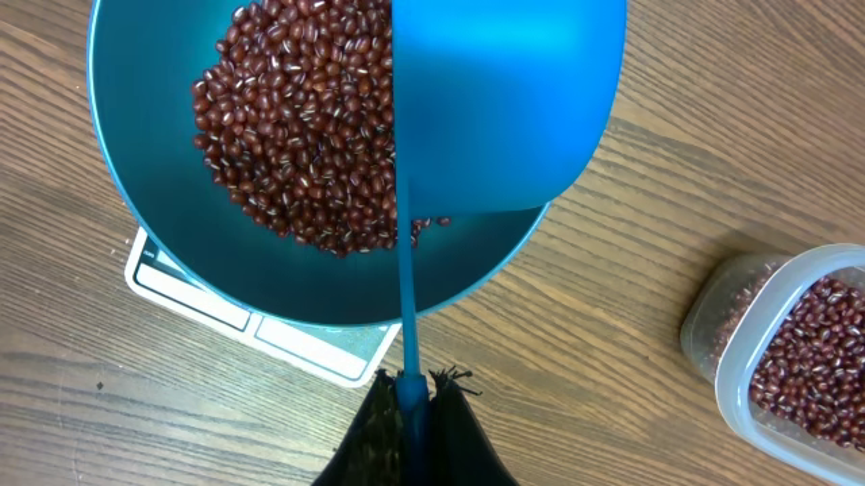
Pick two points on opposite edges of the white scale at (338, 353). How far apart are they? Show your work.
True size ≈ 15.2 cm
Edges: (127, 264), (380, 359)
Size in pixels = √((380 - 127)² + (359 - 264)²) = 270 px
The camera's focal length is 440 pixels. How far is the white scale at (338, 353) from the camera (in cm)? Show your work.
Depth = focal length × true size / size in pixels = 440 × 15.2 / 270 = 24.8 cm
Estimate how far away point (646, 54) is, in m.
0.255
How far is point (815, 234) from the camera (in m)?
0.285
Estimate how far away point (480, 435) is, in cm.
6.7
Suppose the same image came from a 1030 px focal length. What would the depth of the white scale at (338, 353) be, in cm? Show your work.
Depth = focal length × true size / size in pixels = 1030 × 15.2 / 270 = 58.0 cm
